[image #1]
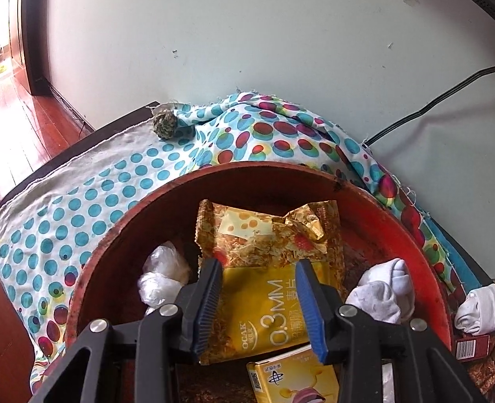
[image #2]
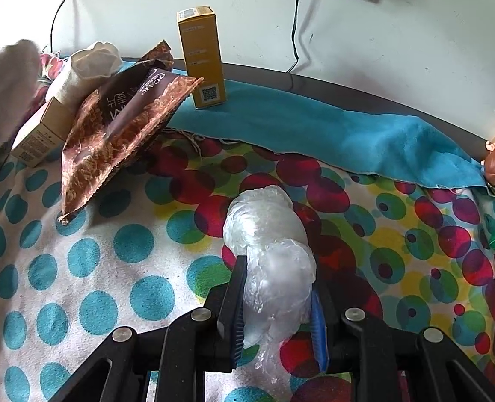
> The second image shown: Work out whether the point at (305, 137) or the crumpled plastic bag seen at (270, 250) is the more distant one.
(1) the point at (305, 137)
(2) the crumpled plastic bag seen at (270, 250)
1
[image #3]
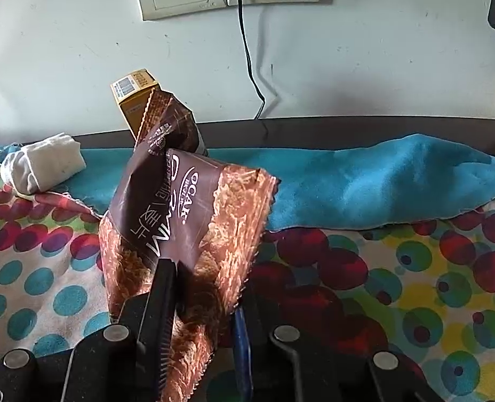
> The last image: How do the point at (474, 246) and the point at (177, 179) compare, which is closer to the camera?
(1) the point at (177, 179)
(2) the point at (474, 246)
1
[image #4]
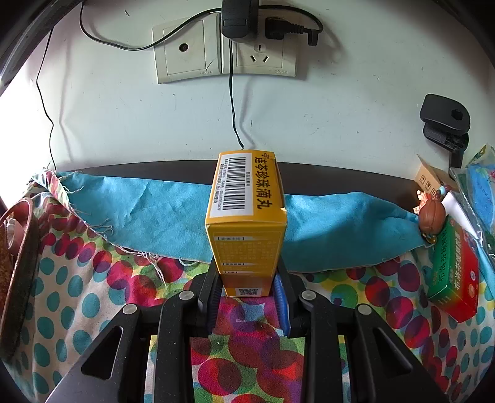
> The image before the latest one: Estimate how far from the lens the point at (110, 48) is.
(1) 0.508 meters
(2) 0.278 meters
2
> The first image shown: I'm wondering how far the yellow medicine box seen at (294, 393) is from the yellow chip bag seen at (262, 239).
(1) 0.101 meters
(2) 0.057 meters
1
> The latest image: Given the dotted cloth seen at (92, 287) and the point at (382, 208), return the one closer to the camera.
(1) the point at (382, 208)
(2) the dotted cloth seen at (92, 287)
2
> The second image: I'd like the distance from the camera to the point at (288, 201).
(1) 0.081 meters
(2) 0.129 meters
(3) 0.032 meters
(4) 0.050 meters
2
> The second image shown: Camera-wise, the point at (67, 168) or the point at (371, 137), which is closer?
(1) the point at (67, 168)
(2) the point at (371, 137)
1
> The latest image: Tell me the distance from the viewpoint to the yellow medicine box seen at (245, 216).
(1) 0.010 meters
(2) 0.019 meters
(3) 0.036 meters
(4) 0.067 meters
4
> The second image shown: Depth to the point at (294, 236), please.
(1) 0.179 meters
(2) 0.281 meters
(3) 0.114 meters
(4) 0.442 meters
3
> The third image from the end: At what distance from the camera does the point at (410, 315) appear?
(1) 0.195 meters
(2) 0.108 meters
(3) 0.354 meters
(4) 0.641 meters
2
